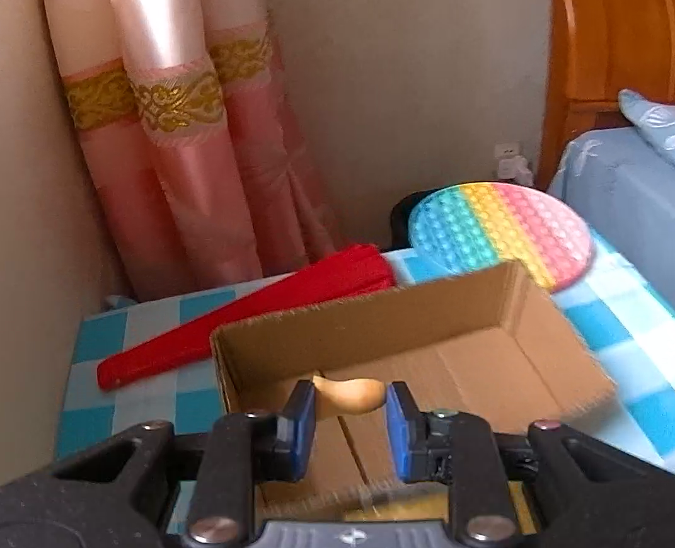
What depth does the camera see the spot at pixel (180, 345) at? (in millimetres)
about 378 mm

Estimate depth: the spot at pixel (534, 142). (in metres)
about 1.200 m

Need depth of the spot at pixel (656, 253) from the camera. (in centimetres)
about 75.2 cm

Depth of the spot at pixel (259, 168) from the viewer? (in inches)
about 22.2 in

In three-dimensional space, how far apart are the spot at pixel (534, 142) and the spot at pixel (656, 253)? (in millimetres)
about 561 mm

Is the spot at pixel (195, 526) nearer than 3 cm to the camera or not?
no

